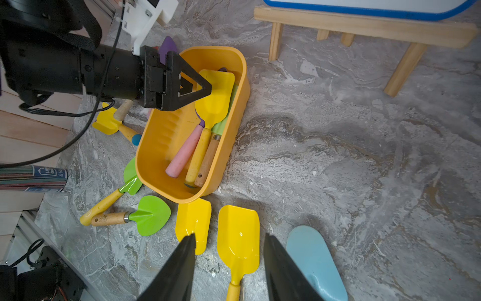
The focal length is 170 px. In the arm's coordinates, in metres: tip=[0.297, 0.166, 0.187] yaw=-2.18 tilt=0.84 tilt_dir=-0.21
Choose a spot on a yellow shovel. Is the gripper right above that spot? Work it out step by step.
Yellow shovel: at (239, 229)
Going straight down, the gripper lands at: (278, 218)
Gap right in the picture ≈ -0.059 m
Gap up in the picture ≈ -0.015 m
Picture right, in the arm's axes = (cos(yaw), sin(yaw)) = (cos(-2.18), sin(-2.18)) = (-0.572, -0.820)
Picture up, in the arm's axes = (-sin(yaw), cos(yaw)) = (0.820, -0.572)
Move = gap right · picture right + gap up · picture up = -0.059 · (-0.572, -0.820) + (-0.015) · (0.820, -0.572) = (0.021, 0.057) m
Goal = tip + move = (0.297, 0.166) + (0.021, 0.057) = (0.318, 0.223) m
Distance to move = √(0.021² + 0.057²) = 0.061 m
Lined up (within 0.02 m)? 0.061 ≥ 0.02, so no
